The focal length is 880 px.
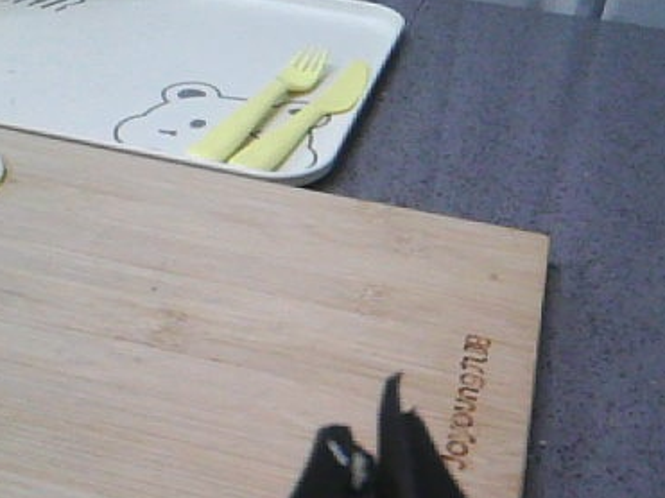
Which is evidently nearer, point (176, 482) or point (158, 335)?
point (176, 482)

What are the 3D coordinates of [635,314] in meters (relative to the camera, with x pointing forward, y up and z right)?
(0.399, -0.030, 0.138)

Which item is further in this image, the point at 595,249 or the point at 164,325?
the point at 595,249

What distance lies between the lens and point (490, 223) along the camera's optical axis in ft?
1.491

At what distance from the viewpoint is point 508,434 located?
12.31 inches

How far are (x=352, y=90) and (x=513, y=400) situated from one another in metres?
0.281

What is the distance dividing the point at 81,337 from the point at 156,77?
26.2cm

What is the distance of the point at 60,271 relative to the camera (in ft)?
1.221

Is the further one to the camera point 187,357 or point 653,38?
point 653,38

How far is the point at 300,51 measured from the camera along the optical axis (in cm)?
61.0

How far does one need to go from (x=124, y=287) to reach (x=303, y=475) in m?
0.280

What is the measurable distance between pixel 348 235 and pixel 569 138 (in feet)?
0.656

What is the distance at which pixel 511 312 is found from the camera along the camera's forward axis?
36.8 centimetres

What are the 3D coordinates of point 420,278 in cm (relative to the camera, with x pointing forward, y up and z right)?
(38.3, -1.3, 3.8)

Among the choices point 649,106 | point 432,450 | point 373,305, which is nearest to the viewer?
point 432,450

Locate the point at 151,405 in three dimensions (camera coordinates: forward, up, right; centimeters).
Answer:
(31.4, -5.5, -6.4)

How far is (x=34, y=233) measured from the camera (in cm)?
39.2

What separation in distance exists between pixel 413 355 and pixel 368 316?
0.028m

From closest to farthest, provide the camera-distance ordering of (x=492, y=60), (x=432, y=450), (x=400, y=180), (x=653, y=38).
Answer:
1. (x=432, y=450)
2. (x=400, y=180)
3. (x=492, y=60)
4. (x=653, y=38)

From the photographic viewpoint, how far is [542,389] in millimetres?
355

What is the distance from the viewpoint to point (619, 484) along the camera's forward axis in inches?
12.51

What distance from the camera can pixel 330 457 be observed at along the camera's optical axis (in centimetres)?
10.1

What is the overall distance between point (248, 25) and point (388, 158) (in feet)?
0.656
